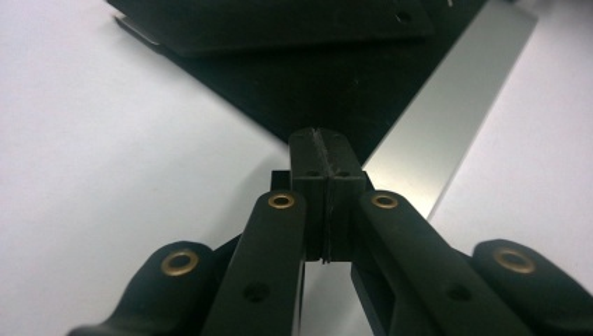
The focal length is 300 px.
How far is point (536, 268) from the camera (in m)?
0.056
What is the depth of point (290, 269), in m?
0.053
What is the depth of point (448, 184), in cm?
12.2
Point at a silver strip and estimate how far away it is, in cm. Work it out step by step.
Position in the image: (448, 119)
Edge pixels: (426, 82), (484, 119)
Apparent size = sqrt((484 - 426)**2 + (119 - 82)**2) = 69 px
Real size ~ 3.2 cm
Depth = focal length * real size / apparent size = 300 * 3.2 / 69 = 13.9 cm
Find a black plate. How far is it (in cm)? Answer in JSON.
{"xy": [308, 84], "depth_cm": 12.1}
